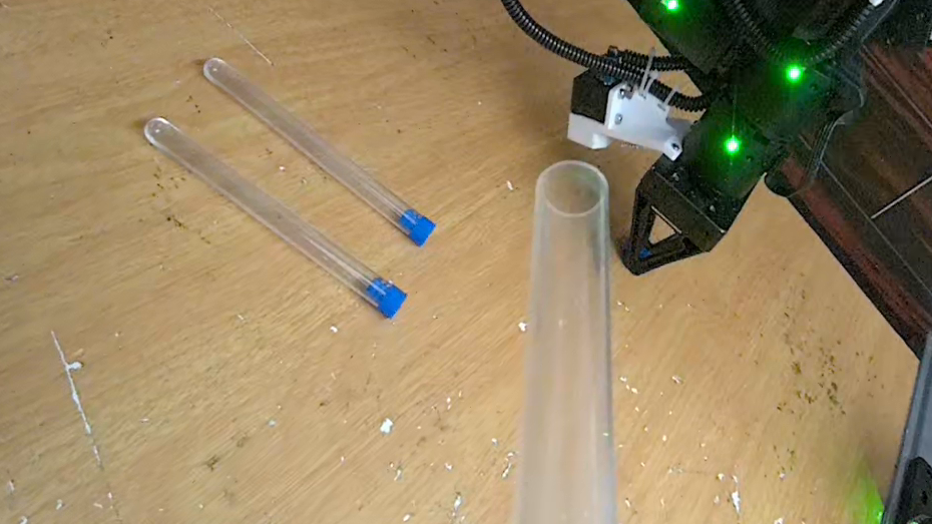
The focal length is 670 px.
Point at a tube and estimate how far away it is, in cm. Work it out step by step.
Location: (173, 143)
Opposite edges: (147, 123), (399, 307)
Apparent span = √((399 − 147)² + (307 − 123)²) = 312 px
True span ≈ 16.4 cm
Distance = focal length × true span ÷ apparent span = 670 × 16.4 ÷ 312 = 35.2 cm
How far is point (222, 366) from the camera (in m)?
0.324
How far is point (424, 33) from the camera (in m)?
0.545
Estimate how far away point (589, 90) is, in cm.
47.2
